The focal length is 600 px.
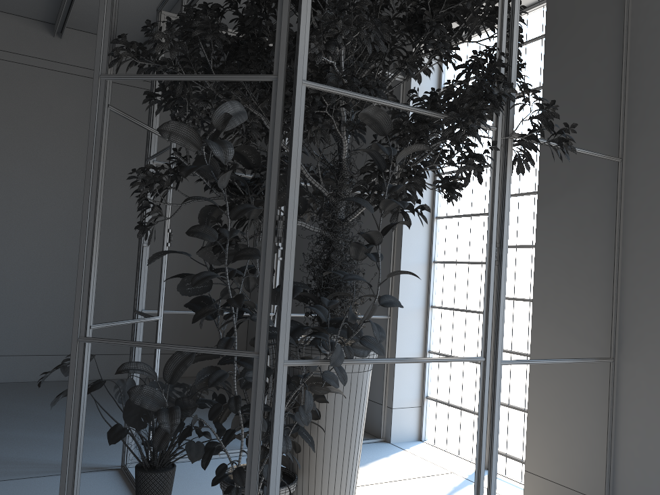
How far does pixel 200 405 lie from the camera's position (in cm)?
328

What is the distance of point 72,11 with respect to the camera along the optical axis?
6894 mm

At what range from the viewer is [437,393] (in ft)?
18.0

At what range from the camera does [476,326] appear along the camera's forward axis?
5.13 m

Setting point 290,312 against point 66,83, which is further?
point 66,83

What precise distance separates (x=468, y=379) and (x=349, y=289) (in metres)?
2.17

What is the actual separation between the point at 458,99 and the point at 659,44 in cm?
126

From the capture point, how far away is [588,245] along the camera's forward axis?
11.8 feet

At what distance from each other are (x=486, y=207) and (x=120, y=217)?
4748 millimetres

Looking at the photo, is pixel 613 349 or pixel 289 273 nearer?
pixel 289 273

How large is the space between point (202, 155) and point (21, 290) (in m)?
5.69

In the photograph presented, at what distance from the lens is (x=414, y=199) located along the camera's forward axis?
3139mm

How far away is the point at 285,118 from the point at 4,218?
5.43m

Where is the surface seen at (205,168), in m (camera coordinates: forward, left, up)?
(2.28, 0.47, 0.30)

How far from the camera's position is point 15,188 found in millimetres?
7071

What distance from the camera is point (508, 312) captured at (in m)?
4.84

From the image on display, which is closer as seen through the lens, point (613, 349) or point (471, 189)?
point (613, 349)

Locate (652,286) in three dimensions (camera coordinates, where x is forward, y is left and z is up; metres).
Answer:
(3.23, -1.74, -0.21)

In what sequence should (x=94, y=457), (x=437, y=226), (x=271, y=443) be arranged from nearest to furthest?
1. (x=271, y=443)
2. (x=94, y=457)
3. (x=437, y=226)

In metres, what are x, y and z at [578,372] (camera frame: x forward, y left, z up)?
(3.58, -1.49, -0.74)

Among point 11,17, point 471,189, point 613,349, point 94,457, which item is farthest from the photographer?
point 11,17

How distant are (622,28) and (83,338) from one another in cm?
335

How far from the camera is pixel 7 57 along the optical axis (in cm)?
704
